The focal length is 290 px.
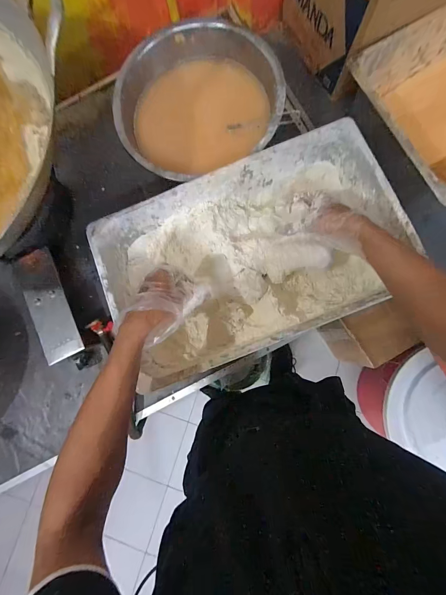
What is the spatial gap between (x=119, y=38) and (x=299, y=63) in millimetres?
469

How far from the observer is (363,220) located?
419mm

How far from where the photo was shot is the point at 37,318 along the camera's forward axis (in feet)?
1.958

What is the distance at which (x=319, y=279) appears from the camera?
596 mm

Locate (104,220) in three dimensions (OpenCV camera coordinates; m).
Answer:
(-0.217, -0.142, 0.530)

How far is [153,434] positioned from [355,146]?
1.447 metres

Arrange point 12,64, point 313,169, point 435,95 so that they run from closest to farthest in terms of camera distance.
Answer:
point 12,64
point 313,169
point 435,95

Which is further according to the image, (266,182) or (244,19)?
(244,19)

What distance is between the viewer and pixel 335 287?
57.7 cm

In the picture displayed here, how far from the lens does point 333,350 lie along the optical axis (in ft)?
4.464

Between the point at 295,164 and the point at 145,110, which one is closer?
the point at 295,164

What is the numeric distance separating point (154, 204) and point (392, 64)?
566 millimetres

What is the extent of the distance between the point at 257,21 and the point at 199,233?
54.5 cm

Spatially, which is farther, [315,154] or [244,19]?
[244,19]

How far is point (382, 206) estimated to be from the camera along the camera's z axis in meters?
0.512

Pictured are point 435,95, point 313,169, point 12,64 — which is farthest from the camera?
point 435,95

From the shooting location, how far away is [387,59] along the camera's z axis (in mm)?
569

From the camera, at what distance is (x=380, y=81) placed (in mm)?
622

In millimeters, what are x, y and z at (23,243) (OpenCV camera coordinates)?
(-406, -109, 585)

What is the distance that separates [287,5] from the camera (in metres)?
0.623

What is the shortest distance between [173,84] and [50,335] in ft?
1.971

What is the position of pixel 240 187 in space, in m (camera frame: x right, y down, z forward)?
(0.035, -0.222, 0.580)

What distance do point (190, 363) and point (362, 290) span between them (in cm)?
36.6
